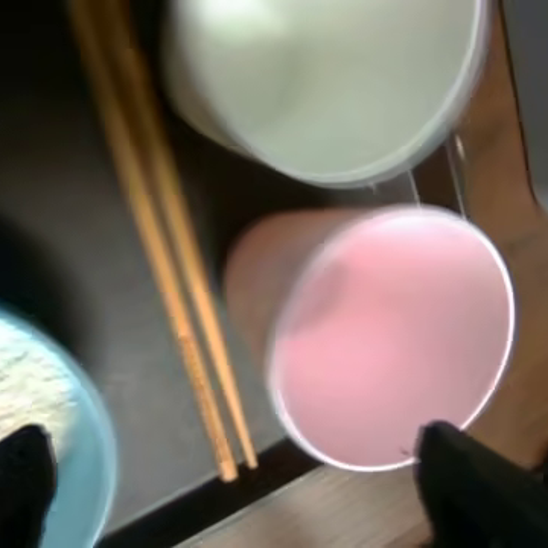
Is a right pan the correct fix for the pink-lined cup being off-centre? yes
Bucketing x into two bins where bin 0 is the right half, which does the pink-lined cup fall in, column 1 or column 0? column 0
